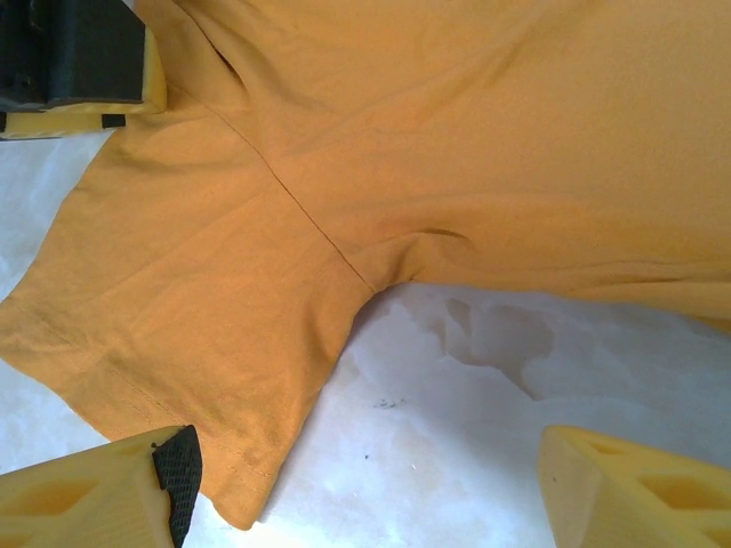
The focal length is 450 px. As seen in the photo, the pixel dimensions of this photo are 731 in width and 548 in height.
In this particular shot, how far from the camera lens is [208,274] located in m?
0.206

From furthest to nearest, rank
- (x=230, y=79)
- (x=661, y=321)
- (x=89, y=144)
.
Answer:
(x=89, y=144) → (x=230, y=79) → (x=661, y=321)

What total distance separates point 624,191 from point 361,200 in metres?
0.100

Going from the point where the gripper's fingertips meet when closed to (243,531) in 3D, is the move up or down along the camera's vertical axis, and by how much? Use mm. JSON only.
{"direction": "down", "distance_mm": 60}

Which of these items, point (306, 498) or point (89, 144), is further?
point (89, 144)

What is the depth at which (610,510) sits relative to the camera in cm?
6.8

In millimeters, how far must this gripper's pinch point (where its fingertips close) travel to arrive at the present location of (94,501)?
50

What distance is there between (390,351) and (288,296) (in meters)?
0.050

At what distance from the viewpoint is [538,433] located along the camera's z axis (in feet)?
0.486

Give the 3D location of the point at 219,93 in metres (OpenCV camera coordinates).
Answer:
(-0.077, -0.098, 0.236)

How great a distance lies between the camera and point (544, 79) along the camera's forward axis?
0.597 ft

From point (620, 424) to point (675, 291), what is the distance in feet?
0.154

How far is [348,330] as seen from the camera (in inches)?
7.01

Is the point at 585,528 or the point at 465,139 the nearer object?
the point at 585,528

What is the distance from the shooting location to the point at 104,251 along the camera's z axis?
0.230m

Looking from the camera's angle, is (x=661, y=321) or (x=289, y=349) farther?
(x=289, y=349)

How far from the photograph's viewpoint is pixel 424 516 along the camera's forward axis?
0.152m

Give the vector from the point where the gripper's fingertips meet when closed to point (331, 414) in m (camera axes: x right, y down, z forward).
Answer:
(-0.014, 0.017, 0.078)

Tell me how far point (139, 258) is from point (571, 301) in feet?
0.642

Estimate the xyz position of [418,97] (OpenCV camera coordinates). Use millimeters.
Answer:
(23, -80, 198)

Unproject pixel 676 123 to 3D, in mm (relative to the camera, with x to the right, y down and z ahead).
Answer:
(113, -56, 161)

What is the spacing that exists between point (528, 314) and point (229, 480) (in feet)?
0.430

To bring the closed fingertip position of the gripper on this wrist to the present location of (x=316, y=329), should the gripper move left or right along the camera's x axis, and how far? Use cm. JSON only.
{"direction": "left", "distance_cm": 2.0}

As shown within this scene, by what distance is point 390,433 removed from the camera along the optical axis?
16.3 cm

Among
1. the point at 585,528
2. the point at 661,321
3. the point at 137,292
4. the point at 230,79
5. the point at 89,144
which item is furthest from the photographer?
the point at 89,144

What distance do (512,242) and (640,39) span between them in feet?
0.317

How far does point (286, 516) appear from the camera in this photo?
0.166 meters
